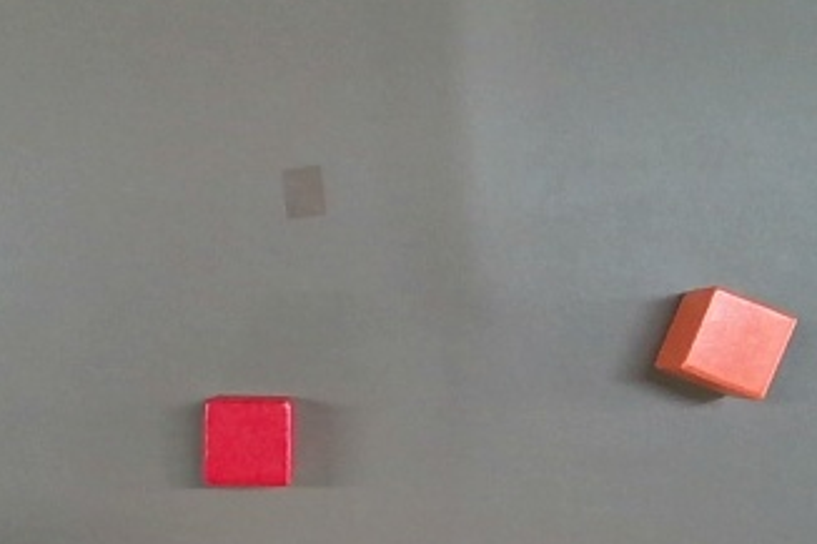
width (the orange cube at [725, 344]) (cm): 6
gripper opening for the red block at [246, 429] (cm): 5
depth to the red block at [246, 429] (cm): 55
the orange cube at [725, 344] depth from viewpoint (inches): 21
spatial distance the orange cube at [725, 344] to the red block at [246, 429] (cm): 27
